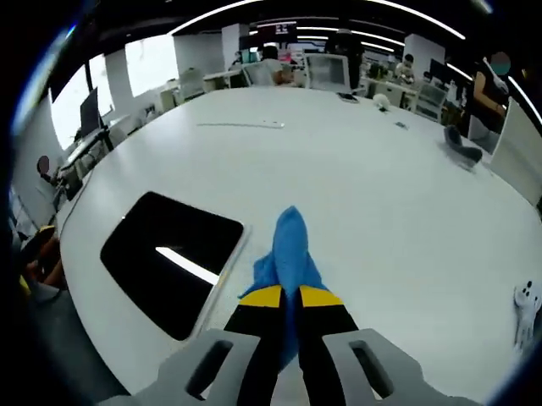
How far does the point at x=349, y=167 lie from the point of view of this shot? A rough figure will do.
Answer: 30 centimeters
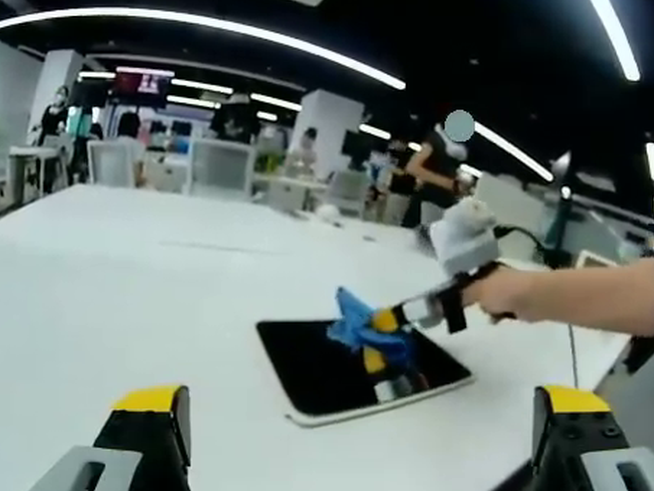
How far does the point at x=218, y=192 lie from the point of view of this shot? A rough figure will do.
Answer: 192 centimeters
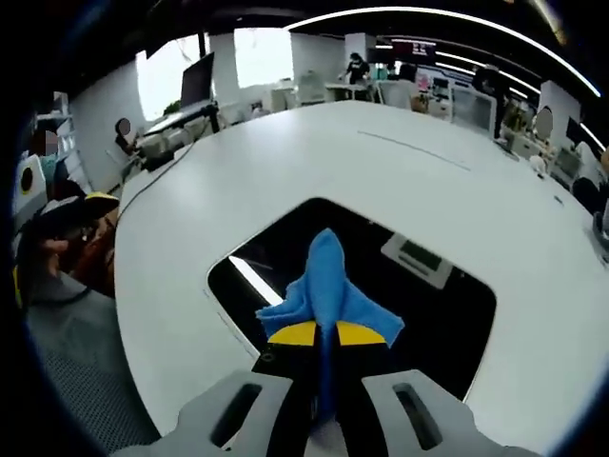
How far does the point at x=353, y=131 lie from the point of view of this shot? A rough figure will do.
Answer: 46 centimeters
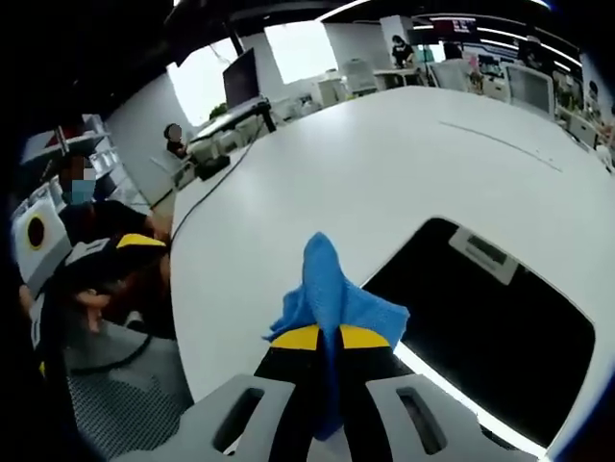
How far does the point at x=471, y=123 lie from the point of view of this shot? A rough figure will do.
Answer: 32 centimeters
